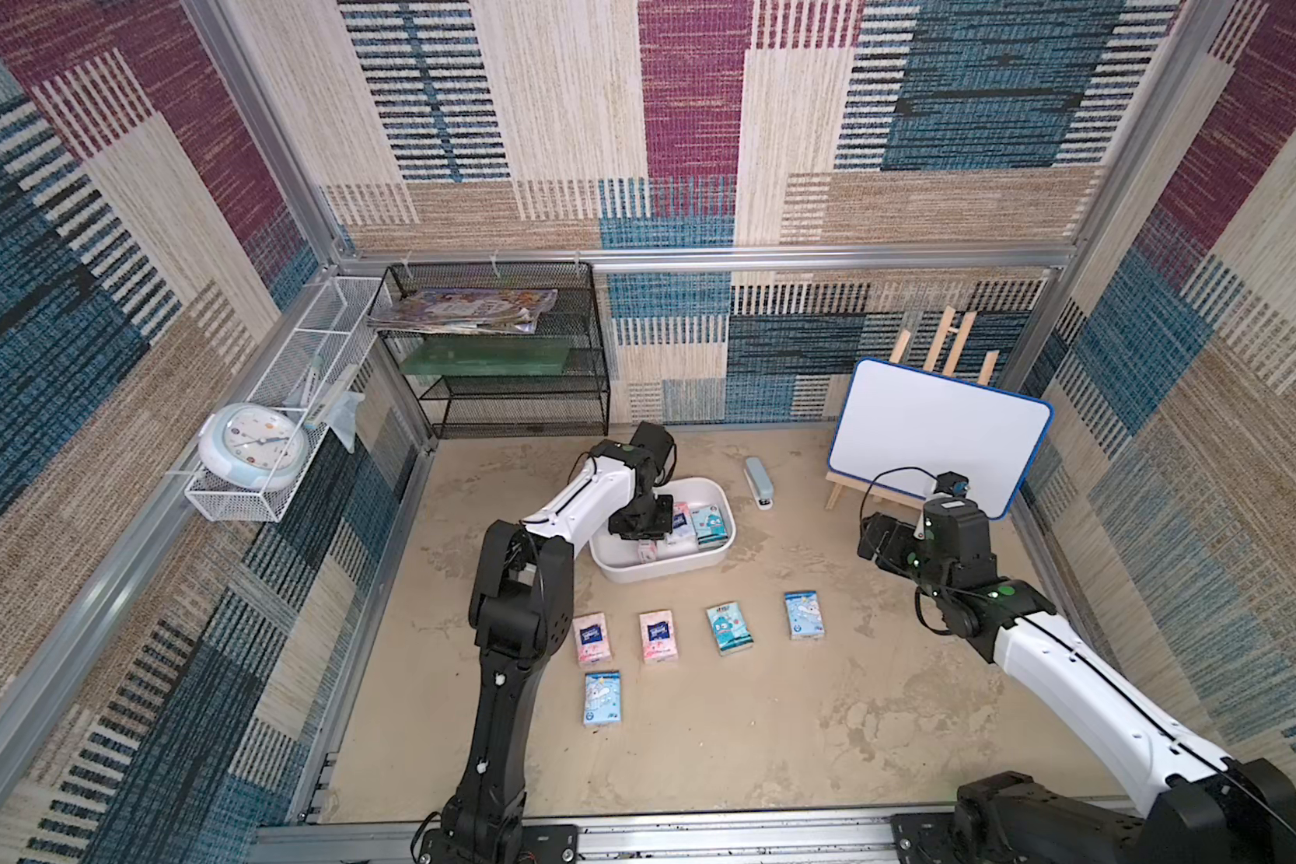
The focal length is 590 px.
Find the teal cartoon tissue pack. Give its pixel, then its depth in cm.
(730, 631), 91.6 cm
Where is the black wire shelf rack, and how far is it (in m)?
(574, 404), 1.214 m
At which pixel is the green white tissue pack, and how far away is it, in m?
(707, 522), 1.043 m
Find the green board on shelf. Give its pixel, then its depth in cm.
(435, 355), 100.5 cm
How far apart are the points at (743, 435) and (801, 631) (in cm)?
45.6
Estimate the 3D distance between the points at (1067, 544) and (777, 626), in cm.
54.7
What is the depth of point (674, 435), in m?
1.23
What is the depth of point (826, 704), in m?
0.87
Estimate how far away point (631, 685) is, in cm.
89.3
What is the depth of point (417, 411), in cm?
102.5
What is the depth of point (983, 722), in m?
0.85
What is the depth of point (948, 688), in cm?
88.5
